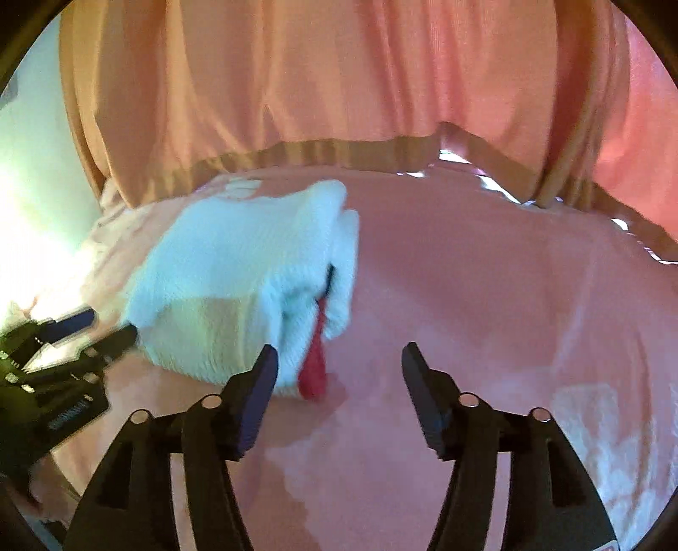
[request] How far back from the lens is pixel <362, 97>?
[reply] As far as I can tell, pixel <362, 97> is 347 mm from the camera.
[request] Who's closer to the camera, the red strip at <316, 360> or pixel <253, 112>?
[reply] Between pixel <253, 112> and the red strip at <316, 360>, the nearer to the camera turns out to be the red strip at <316, 360>.
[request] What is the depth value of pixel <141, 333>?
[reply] The distance between the lens and pixel <141, 333> is 186 mm.
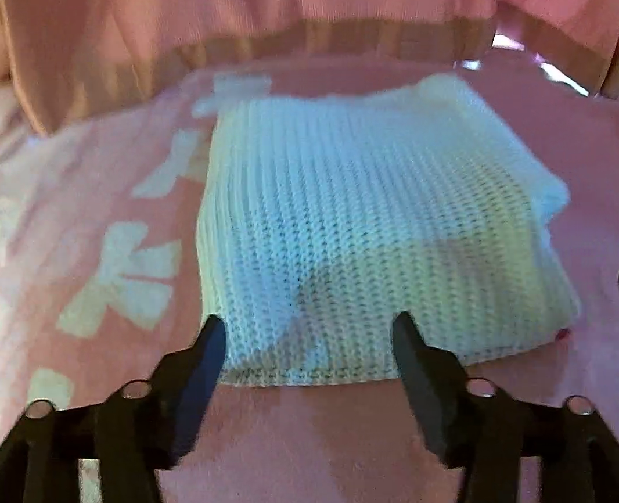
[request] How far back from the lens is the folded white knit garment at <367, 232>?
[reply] As far as I can tell, the folded white knit garment at <367, 232> is 176 mm from the camera.
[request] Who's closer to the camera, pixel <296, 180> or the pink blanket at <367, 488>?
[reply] Between the pink blanket at <367, 488> and pixel <296, 180>, the nearer to the camera turns out to be the pink blanket at <367, 488>.
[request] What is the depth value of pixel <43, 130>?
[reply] The distance between the lens and pixel <43, 130> is 366 mm.
